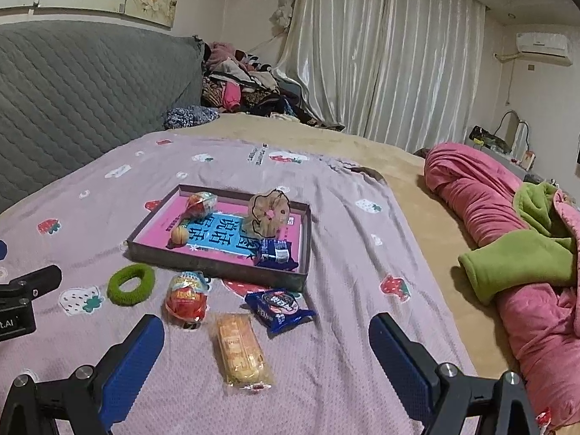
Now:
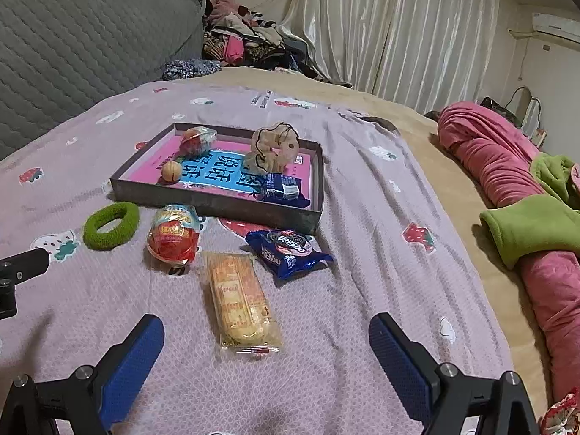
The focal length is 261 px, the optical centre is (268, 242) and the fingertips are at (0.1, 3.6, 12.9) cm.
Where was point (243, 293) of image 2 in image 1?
[243, 345]
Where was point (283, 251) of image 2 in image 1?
[275, 310]
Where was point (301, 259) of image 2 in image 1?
[289, 316]
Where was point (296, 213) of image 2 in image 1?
[286, 275]
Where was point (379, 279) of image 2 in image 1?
[355, 328]
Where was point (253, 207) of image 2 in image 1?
[250, 269]
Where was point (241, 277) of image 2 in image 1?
[242, 332]
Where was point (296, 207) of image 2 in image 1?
[286, 270]
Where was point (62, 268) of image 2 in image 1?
[91, 319]
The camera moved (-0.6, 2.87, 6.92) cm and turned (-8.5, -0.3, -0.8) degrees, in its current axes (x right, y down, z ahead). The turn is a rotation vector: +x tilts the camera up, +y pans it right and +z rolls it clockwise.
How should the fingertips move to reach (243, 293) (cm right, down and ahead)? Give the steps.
Same point in image 1: (243, 345)
Lens distortion: small
Without the rotation = (243, 345) rotated by (8.5, 0.3, 0.8) degrees = (244, 302)
Disparity in y = 302 − 293 = 9 px, too small to triangulate
Depth ≈ 21.0 cm
Right of the camera = (x − centre x) × depth ÷ focal length = (243 − 268) × 21.0 ÷ 261 = -2.0 cm
Down from the camera = (y − centre y) × depth ÷ focal length = (293 − 242) × 21.0 ÷ 261 = 4.1 cm
Offset = (right, down, depth) − fingertips = (-2.0, 4.1, 21.0) − (0.1, 3.6, 12.9) = (-2.1, 0.5, 8.1) cm
Would the fingertips close on that exact spot? no
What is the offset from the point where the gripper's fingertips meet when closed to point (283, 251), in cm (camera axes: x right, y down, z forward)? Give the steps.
Same point in image 1: (275, 310)
Lens distortion: too large to triangulate
Depth ≈ 26.2 cm
Right of the camera = (x − centre x) × depth ÷ focal length = (283 − 268) × 26.2 ÷ 261 = 1.5 cm
Down from the camera = (y − centre y) × depth ÷ focal length = (251 − 242) × 26.2 ÷ 261 = 0.9 cm
Offset = (right, down, depth) − fingertips = (1.5, 0.9, 26.2) − (0.1, 3.6, 12.9) = (1.4, -2.7, 13.3) cm
Would the fingertips close on that exact spot? no
